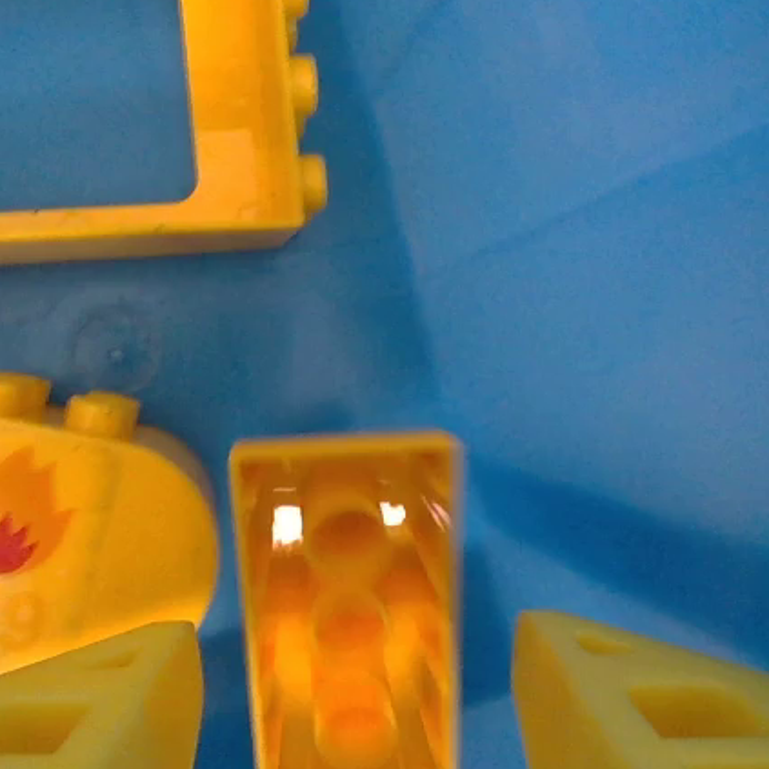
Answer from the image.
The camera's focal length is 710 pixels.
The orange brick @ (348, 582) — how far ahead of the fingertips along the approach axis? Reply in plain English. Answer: Looking down the gripper's axis, the fingertips are behind the orange brick @ (348, 582) by 0.9 inches.
